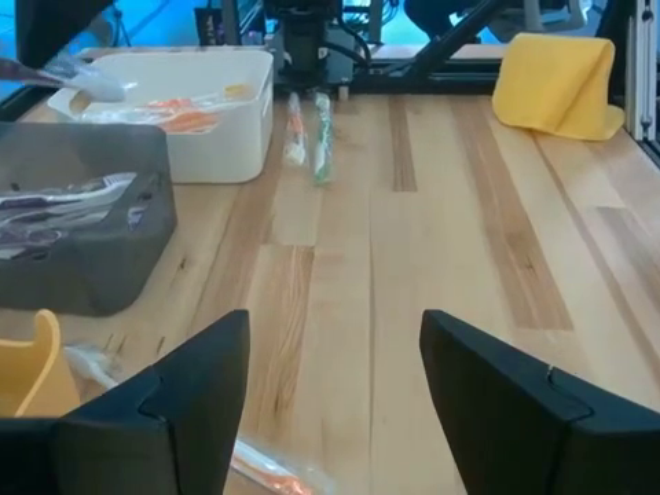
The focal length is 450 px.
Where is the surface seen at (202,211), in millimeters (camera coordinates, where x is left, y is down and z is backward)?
(115, -33, -396)

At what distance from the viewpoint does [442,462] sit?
234mm

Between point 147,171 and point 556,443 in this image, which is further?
point 147,171

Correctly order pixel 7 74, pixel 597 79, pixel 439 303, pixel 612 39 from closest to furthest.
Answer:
pixel 7 74 → pixel 439 303 → pixel 597 79 → pixel 612 39

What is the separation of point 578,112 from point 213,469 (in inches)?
20.56

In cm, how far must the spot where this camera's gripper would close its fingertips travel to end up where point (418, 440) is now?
16.4

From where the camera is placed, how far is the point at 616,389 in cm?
26.6

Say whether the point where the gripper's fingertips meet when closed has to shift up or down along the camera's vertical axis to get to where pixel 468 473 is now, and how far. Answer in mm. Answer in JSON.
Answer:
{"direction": "down", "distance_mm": 23}

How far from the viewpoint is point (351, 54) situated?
57.2 centimetres

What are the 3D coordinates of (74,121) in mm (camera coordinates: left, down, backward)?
(215, -106, -360)

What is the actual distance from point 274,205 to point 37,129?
0.678 ft

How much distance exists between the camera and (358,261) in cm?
34.6

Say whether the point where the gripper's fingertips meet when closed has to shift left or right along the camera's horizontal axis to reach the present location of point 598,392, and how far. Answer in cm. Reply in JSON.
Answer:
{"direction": "right", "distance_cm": 3.7}

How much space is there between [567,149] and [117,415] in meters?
0.509

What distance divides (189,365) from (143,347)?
241 millimetres

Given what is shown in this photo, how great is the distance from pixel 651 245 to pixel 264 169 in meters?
0.337

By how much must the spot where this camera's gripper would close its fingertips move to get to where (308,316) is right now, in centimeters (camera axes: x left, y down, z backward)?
(1.8, 2.8, -19.6)

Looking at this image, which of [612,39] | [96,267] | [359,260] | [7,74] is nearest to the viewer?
[7,74]

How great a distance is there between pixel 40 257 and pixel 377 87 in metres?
0.438

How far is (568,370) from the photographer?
0.276 meters

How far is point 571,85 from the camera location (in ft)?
1.541

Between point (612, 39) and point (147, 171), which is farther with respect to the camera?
point (612, 39)

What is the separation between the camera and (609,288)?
32.7 centimetres

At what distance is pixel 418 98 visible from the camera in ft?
1.860

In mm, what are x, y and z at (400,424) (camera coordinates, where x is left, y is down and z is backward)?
(-39, 98, -249)

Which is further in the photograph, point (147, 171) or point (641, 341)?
point (147, 171)

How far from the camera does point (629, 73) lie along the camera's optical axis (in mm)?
497
